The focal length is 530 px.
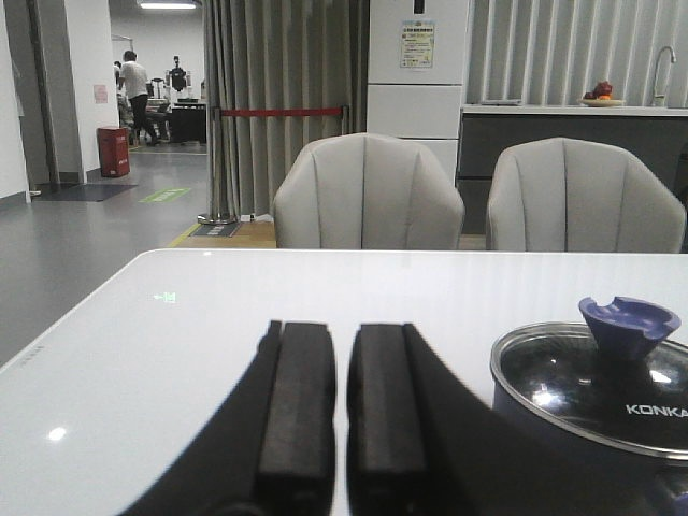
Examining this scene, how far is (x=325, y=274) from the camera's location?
81.7 cm

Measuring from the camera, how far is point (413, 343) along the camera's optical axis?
0.11 metres

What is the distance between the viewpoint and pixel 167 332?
618mm

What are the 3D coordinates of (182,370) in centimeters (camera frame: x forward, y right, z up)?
(53.7, -16.5, -13.8)

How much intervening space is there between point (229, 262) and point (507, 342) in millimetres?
546

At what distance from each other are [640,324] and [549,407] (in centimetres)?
8.8

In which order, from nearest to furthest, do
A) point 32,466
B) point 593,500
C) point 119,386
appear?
point 593,500, point 32,466, point 119,386

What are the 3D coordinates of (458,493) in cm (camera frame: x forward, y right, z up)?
(7.1, 1.5, -3.5)

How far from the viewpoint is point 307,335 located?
10.9 centimetres

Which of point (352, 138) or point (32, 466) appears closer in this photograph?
point (32, 466)

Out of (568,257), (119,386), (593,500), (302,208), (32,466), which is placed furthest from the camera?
(302,208)

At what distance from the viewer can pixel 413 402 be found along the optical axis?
0.09 meters

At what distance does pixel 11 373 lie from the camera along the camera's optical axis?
20.68 inches

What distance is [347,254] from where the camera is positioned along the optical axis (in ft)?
3.02

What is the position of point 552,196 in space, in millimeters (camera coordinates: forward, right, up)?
(1405, 549, 101)

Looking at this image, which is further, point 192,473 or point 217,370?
point 217,370

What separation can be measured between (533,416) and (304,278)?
506 mm

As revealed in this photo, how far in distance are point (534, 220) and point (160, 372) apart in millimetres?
1110

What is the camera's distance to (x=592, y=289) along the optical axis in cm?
77.9

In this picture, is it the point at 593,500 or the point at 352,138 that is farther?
the point at 352,138

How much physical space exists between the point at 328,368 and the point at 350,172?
134.0 centimetres

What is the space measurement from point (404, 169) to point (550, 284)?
675mm

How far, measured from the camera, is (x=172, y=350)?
576mm
